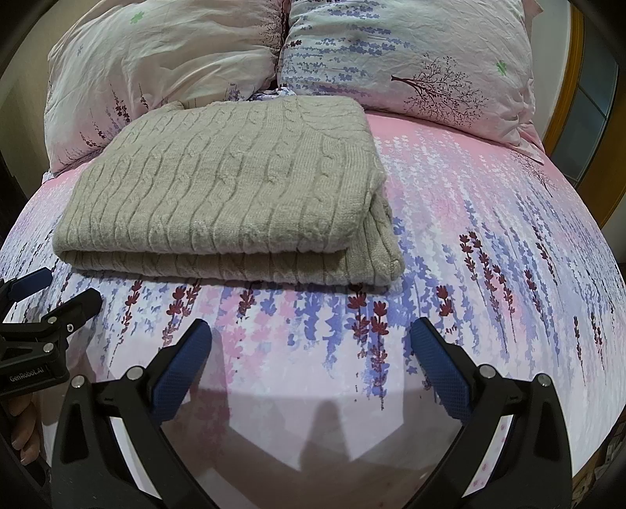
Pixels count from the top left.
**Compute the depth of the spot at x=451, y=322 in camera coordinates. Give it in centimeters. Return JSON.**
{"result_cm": 11.2}

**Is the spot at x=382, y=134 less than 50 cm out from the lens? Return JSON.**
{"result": true}

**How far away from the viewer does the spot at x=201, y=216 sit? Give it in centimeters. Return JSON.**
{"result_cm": 10.7}

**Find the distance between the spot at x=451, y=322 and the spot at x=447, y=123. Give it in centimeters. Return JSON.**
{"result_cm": 30.4}

